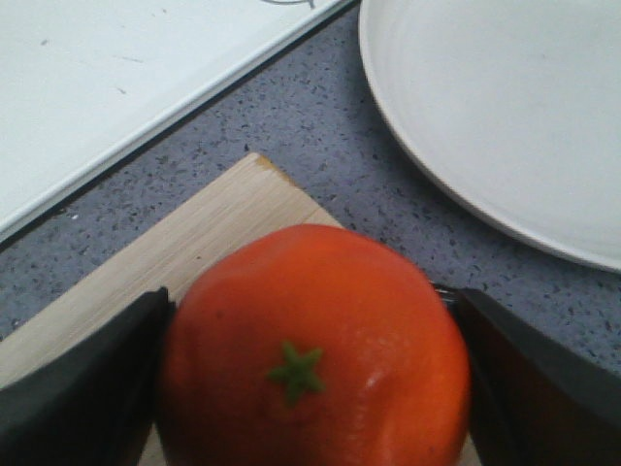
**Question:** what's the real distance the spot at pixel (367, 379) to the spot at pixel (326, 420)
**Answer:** 0.9 centimeters

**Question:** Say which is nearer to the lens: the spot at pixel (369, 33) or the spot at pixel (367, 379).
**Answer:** the spot at pixel (367, 379)

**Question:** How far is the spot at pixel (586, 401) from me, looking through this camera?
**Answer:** 7.0 centimeters

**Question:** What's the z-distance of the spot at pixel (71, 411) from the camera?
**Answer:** 7.2 centimeters

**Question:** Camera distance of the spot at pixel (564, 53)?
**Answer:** 21.7 centimeters

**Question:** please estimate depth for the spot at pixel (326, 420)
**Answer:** 7.7 centimeters

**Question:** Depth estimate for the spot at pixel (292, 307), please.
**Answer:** 8.5 centimeters

